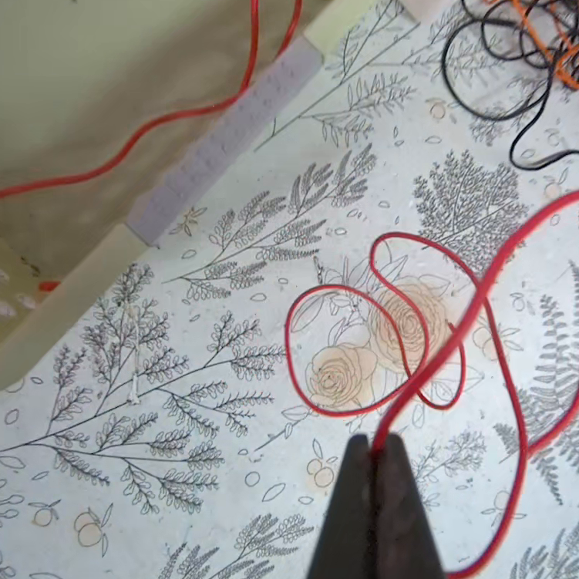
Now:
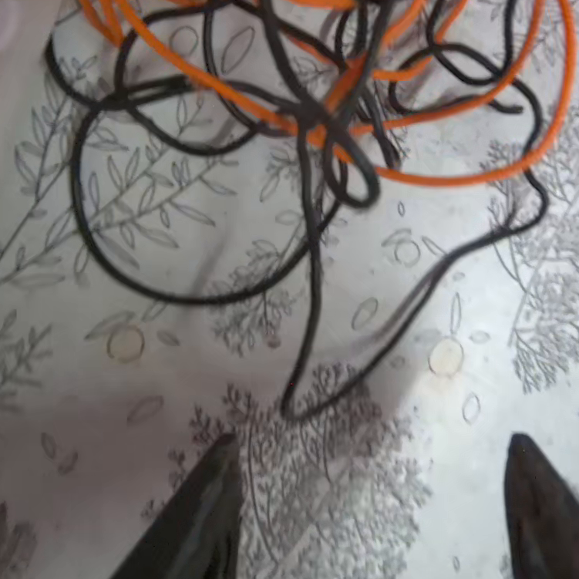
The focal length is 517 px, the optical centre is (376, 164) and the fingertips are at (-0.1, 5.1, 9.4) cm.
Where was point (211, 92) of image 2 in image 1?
[518, 30]
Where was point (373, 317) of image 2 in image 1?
[531, 157]
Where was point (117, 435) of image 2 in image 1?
[419, 143]
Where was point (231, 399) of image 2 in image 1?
[464, 156]
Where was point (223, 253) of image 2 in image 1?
[485, 99]
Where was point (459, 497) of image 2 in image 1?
[535, 254]
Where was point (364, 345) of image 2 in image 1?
[523, 166]
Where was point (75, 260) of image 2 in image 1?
[435, 71]
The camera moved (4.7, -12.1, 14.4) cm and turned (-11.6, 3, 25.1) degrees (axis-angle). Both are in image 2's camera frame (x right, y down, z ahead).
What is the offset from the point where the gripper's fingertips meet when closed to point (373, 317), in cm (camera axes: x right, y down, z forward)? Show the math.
Same point in image 1: (531, 157)
Lens distortion: small
Corrected for the turn = (531, 157) rotated by (11.6, -3, -25.1) degrees = (467, -7)
Shift in y = -7 - 317 = -324 px
Pixels from centre = -7 - 164 = -171 px
Depth = (focal length * move down - pixels from centre * move ahead) / shift = (517 * (-12.1) - (-171) * 14.4) / (-324) = (-6255.7 - (-2462.4)) / (-324) = -3793.3 / (-324) = 11.7 cm
Right of the camera ≈ -0.1 cm
Down from the camera ≈ 3.2 cm
Offset = (right, down, depth) - fingertips = (-0.1, 3.2, 11.7) - (-0.1, 5.1, 9.4) = (0.0, -1.9, 2.3) cm
Is that point where the fingertips would close? no
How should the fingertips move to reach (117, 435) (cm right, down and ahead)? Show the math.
Same point in image 1: (419, 143)
Lens distortion: small
Corrected for the turn = (419, 143) rotated by (11.6, -3, -25.1) degrees = (357, 28)
Shift in y = 28 - 435 = -407 px
Pixels from centre = 28 - 164 = -136 px
Depth = (focal length * move down - pixels from centre * move ahead) / shift = (517 * (-12.1) - (-136) * 14.4) / (-407) = (-6255.7 - (-1958.4)) / (-407) = -4297.3 / (-407) = 10.6 cm
Right of the camera ≈ -5.3 cm
Down from the camera ≈ 5.2 cm
Offset = (right, down, depth) - fingertips = (-5.3, 5.2, 10.6) - (-0.1, 5.1, 9.4) = (-5.2, 0.1, 1.2) cm
Is that point where the fingertips would close? no
